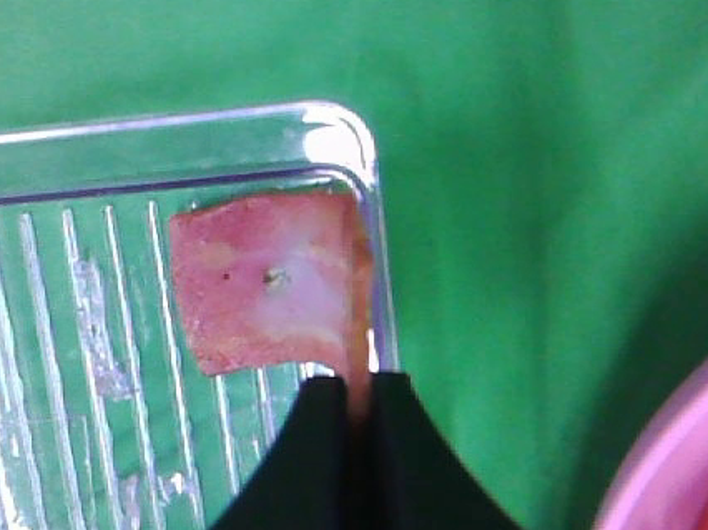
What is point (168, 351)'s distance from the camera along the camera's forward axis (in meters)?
0.212

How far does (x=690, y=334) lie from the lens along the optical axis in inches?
7.64

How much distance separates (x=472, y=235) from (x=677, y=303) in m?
0.049

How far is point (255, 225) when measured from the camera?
188 mm

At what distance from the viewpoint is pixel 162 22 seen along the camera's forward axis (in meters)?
0.193

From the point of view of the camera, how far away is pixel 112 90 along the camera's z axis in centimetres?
19.8

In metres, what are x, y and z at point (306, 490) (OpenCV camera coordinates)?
(-0.005, 0.023, 0.086)

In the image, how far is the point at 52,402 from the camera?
220mm

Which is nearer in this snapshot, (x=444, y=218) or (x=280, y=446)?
(x=280, y=446)

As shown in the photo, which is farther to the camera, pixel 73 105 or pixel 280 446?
pixel 73 105

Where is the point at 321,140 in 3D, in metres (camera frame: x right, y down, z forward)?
(-0.008, -0.030, 0.194)

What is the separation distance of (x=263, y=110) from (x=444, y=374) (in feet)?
0.257

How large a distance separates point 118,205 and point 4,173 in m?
0.030

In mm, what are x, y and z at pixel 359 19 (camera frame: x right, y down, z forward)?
(1, -57, 187)

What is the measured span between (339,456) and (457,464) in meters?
0.013

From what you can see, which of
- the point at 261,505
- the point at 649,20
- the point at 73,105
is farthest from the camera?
the point at 73,105

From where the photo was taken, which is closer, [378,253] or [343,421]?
[343,421]

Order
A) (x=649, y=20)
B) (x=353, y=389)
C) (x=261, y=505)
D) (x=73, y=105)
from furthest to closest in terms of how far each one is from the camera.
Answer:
(x=73, y=105) > (x=649, y=20) > (x=353, y=389) > (x=261, y=505)

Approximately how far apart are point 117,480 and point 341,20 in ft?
0.438

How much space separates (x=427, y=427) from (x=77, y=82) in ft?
0.460

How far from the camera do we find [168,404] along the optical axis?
21.6 cm

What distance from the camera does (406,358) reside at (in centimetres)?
20.4

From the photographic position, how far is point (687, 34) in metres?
0.179
